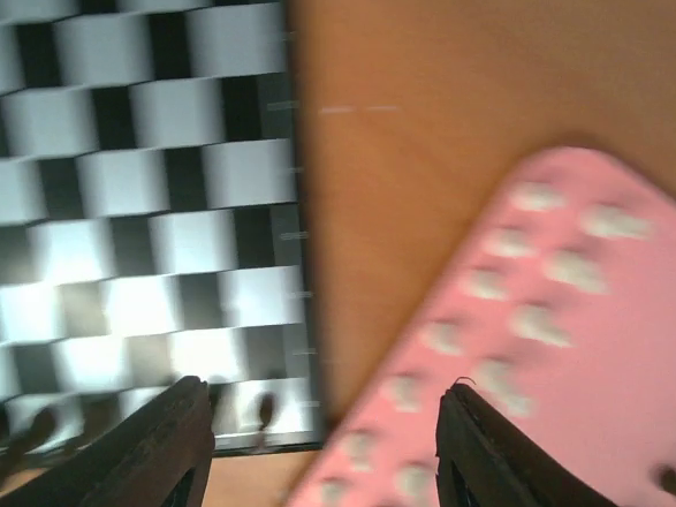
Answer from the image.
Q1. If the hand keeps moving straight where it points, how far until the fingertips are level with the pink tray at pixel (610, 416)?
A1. approx. 0.132 m

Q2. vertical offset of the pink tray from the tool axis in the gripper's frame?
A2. down 0.140 m

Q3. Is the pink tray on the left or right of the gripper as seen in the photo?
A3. right

